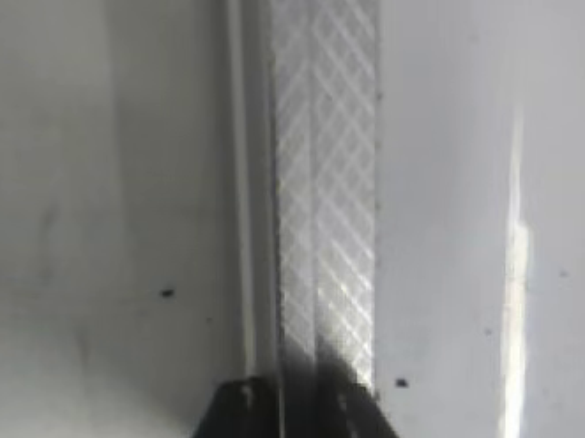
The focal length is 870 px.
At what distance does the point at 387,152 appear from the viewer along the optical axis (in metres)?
0.12

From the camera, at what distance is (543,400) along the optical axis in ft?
0.46

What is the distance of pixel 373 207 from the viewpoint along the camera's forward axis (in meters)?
0.12

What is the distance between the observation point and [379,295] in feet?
0.41

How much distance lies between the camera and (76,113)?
106mm

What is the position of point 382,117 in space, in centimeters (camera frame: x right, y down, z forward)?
(1.2, -1.4, 11.7)

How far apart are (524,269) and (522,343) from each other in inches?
0.49

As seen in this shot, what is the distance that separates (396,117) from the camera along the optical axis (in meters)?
0.12

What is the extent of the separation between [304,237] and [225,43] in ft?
0.09

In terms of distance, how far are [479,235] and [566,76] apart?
0.083ft

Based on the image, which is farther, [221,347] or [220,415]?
[221,347]

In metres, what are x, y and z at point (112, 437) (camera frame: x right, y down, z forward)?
(-0.026, 0.031, 0.122)

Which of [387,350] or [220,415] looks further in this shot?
[387,350]

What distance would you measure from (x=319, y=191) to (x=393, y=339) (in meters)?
0.03

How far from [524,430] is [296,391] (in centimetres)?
4.6

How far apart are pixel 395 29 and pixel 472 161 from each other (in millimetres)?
23

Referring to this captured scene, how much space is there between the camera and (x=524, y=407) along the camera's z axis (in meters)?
0.14

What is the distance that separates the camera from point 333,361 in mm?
118

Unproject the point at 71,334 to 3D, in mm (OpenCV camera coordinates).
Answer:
(-30, 16, 116)

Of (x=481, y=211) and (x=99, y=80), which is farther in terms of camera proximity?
(x=481, y=211)

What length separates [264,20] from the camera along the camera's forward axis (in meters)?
0.10
